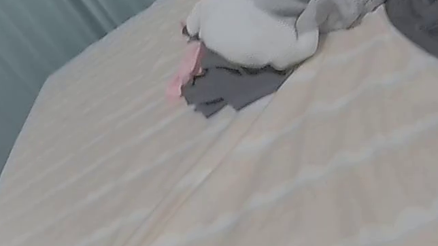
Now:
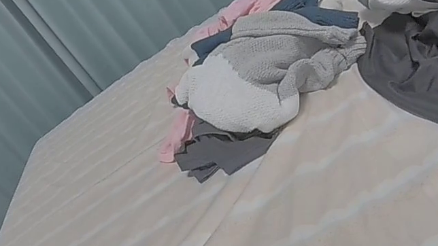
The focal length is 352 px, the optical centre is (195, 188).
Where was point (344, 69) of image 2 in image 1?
[370, 10]
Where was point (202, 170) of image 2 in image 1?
[209, 105]
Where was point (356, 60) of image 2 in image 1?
[384, 2]
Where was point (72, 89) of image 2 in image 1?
[85, 23]
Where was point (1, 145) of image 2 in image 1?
[11, 81]
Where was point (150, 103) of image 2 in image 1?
[163, 39]
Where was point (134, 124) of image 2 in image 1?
[145, 59]
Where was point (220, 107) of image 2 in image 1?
[232, 38]
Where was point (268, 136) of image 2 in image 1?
[282, 72]
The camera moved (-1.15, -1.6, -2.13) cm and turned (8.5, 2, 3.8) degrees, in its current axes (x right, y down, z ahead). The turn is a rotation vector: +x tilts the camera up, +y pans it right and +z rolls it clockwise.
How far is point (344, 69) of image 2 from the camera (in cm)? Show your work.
In image 1: (370, 10)
Lens distortion: too large to triangulate
Estimated depth: about 46.0 cm
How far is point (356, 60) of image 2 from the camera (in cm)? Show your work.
In image 1: (384, 2)
Lens distortion: too large to triangulate
Estimated depth: about 45.6 cm
